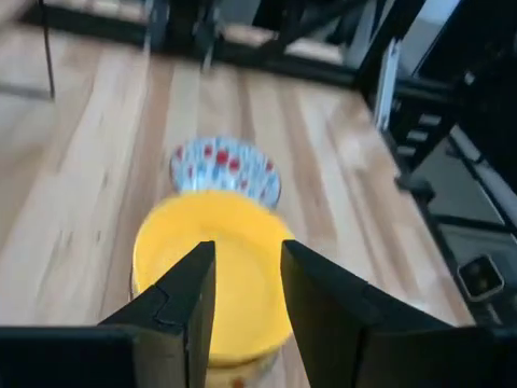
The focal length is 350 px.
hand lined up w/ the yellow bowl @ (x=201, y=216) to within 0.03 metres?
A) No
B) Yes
A)
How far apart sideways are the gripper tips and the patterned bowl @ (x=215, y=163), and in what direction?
0.016 metres to the left
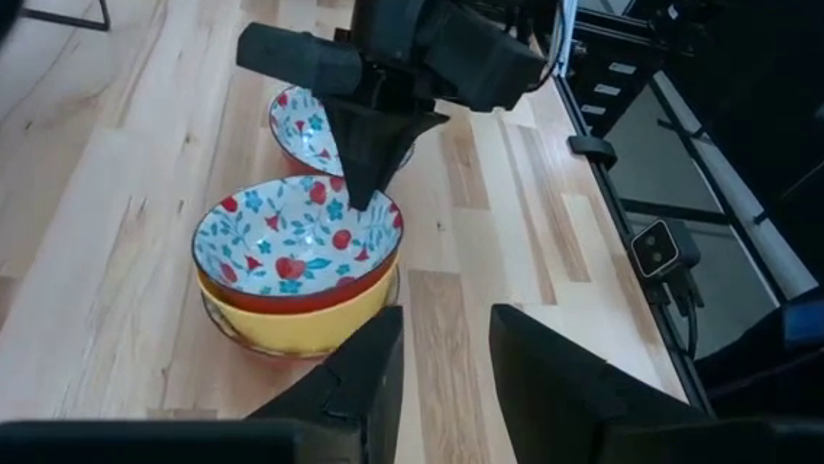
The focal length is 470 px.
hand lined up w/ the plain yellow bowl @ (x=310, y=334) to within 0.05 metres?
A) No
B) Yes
A)
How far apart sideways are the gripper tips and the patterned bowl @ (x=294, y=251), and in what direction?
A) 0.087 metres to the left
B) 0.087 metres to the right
A)
